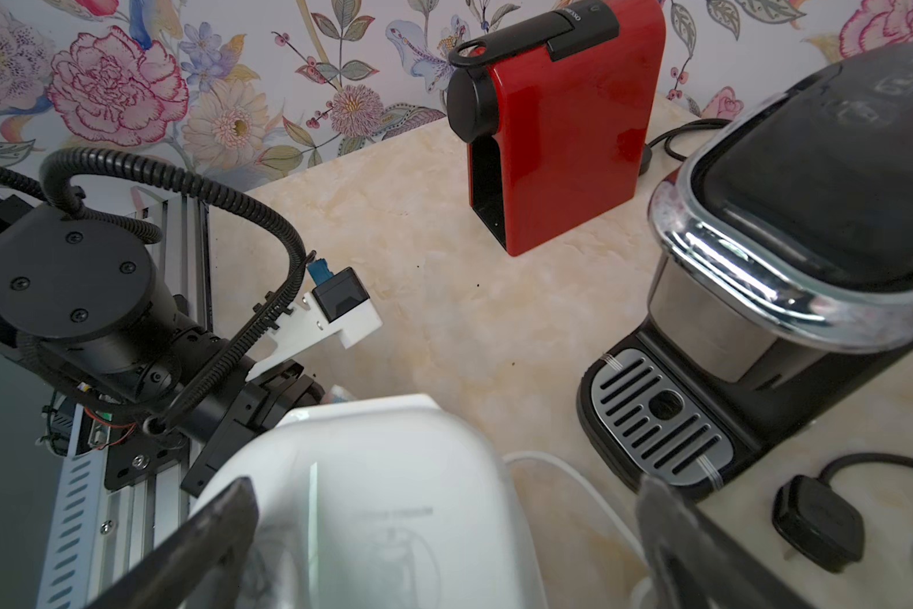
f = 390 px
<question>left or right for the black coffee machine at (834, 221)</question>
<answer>right</answer>
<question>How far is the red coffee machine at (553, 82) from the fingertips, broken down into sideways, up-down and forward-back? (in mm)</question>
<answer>91 mm right, then 83 mm up, then 314 mm forward</answer>
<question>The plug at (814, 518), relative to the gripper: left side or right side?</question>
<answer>right</answer>
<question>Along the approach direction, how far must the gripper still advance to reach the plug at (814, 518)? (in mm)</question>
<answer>94 mm</answer>
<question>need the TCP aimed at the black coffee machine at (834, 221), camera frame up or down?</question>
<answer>up</answer>
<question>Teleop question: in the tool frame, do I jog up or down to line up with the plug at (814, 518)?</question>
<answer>down</answer>
